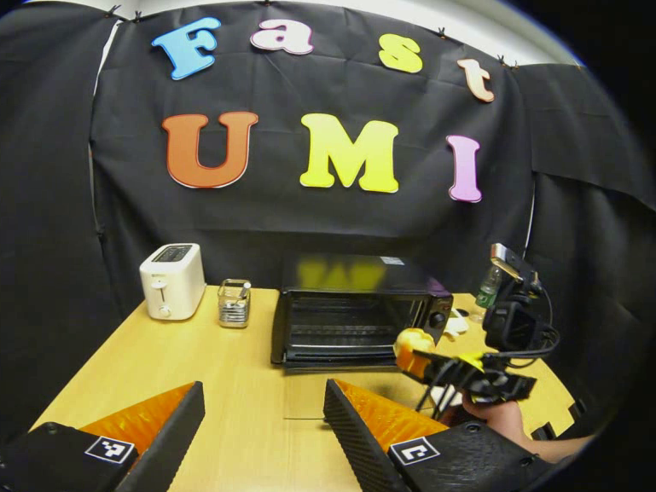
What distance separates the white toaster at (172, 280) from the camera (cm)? 51.9 centimeters
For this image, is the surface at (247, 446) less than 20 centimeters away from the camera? no
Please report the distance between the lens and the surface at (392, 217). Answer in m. 0.919 meters
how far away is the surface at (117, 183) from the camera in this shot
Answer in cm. 64.7 centimeters
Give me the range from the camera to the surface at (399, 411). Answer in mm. 101 millimeters
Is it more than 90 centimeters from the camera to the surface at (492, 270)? no
